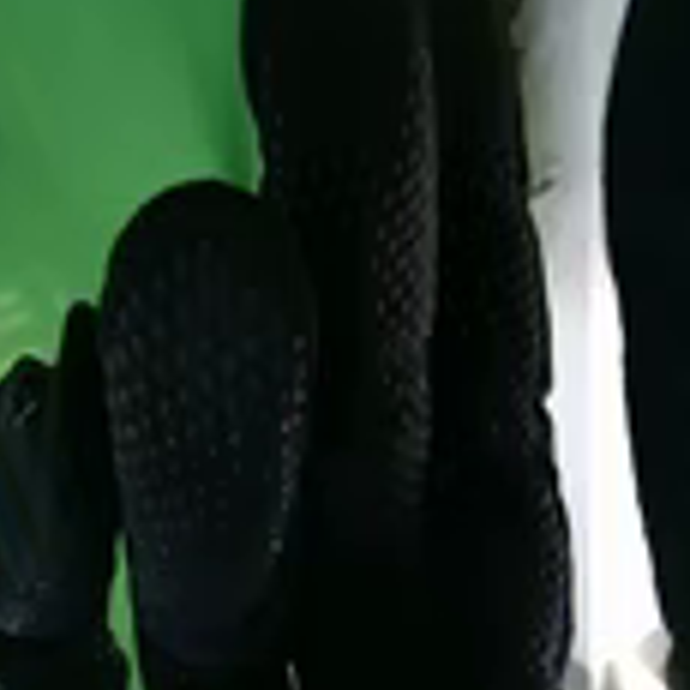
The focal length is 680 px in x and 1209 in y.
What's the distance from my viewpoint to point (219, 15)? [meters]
1.232 meters

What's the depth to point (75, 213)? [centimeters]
110.2 centimeters

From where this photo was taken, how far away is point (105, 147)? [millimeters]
1123 millimeters

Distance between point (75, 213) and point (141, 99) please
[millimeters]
159 millimeters

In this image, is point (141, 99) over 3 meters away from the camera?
no

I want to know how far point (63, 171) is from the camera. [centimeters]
108.8 centimeters

